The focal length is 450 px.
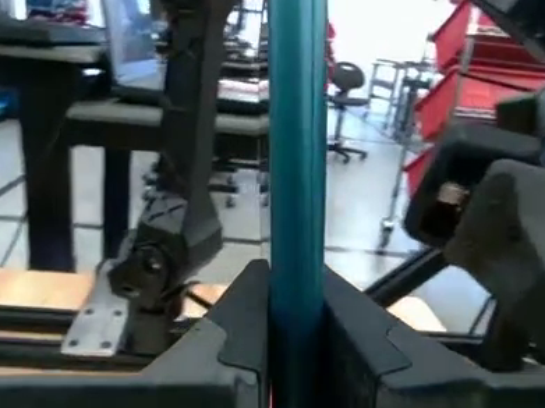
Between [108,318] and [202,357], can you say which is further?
[108,318]

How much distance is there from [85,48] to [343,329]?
2.324 feet

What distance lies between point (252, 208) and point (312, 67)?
2.76 m

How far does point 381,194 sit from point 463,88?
1488mm

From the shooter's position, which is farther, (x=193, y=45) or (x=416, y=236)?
(x=193, y=45)

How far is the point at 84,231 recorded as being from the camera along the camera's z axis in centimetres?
198.6

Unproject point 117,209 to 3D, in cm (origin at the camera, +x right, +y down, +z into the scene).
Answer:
(-40.7, 1.5, 116.4)

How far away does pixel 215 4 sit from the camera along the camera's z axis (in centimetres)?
33.8

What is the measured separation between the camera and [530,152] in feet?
0.66

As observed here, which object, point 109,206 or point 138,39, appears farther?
point 109,206

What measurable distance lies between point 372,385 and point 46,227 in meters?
0.74

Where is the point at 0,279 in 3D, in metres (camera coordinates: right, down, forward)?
(-0.335, 0.093, 0.535)

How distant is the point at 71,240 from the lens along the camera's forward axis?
71.3 cm

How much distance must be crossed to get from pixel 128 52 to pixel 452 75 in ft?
5.75

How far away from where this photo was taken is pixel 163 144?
37.4 cm

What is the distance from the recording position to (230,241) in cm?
237.2

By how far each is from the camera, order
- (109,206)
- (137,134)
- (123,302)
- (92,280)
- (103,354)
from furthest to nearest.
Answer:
(109,206), (137,134), (92,280), (123,302), (103,354)

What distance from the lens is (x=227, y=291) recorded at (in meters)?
0.09

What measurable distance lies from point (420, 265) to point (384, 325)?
0.37m

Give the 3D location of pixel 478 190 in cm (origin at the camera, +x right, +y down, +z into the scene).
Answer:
(8.7, -0.6, 19.5)

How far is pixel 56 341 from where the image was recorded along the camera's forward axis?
42.4 cm

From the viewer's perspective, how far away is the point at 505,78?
6.393 feet

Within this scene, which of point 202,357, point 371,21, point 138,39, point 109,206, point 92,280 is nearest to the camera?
point 202,357
